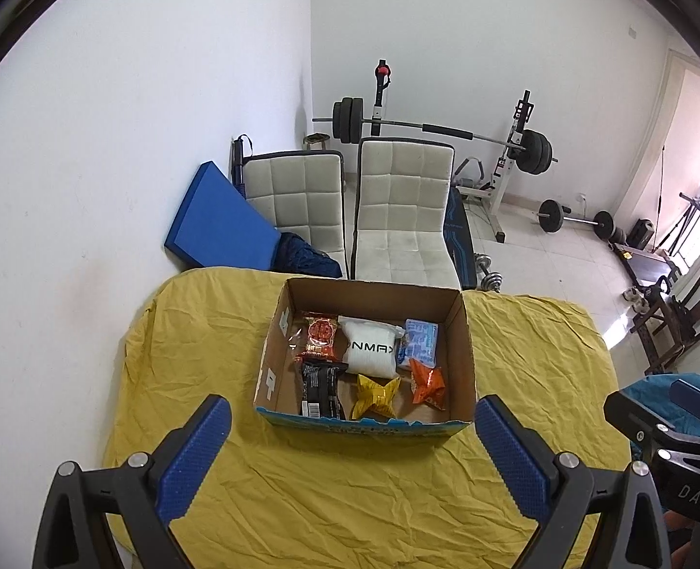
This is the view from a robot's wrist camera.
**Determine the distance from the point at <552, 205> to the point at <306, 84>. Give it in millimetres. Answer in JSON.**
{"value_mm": 2135}

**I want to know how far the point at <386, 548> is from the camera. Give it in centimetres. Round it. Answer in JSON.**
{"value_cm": 33}

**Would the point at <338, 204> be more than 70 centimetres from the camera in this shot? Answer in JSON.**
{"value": true}

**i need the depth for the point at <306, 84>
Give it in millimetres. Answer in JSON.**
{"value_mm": 1706}

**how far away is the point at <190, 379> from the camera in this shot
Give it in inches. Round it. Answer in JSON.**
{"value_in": 20}

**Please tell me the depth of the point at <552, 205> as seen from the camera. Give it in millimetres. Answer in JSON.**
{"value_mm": 2017}

